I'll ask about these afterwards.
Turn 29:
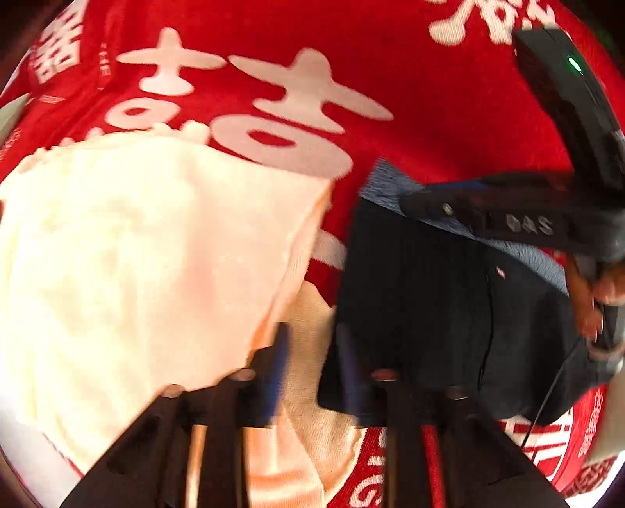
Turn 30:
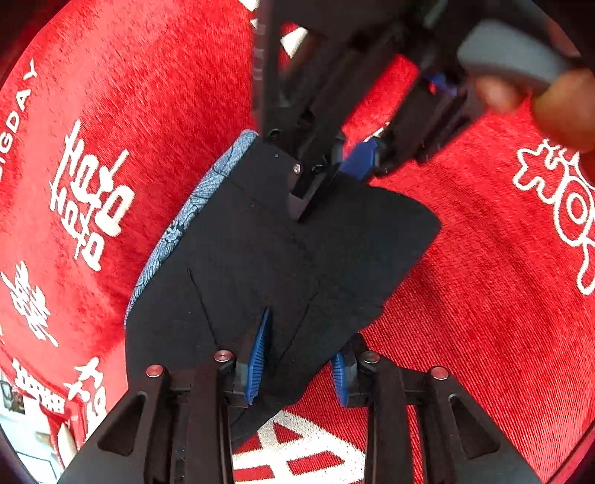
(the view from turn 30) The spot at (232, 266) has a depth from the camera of 0.168m.
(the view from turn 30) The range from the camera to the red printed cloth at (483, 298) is 0.112m.
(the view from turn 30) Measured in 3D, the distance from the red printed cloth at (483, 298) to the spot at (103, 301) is 0.517m.
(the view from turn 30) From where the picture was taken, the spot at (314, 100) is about 0.064m away.
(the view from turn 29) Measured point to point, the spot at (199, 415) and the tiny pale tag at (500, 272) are 0.268m apart.
